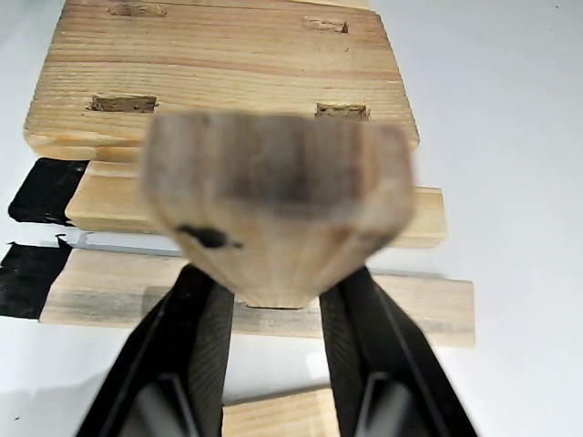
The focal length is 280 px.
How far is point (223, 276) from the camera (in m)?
0.062
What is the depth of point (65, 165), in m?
0.149
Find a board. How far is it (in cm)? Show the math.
Position in the image: (124, 64)
Endpoints: (38, 81), (402, 81)
Size in the image = 402 − 38 = 364 px
True size ≈ 21.7 cm
Depth = focal length × true size ÷ size in the image = 280 × 21.7 ÷ 364 = 16.7 cm
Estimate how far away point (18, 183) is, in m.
0.154
